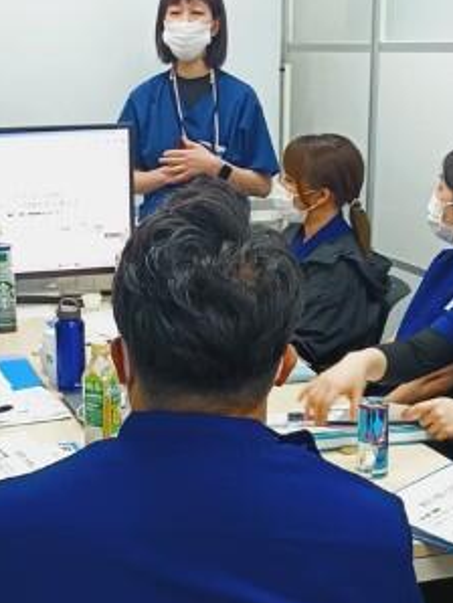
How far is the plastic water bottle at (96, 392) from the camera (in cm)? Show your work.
Edges: (98, 342), (98, 439)
Physical size ≈ 16.7 cm
Apparent size = 439 − 342 = 97 px
Focal length ≈ 900 px
Distance from the camera = focal length × physical size / apparent size = 900 × 16.7 / 97 = 154.9 cm
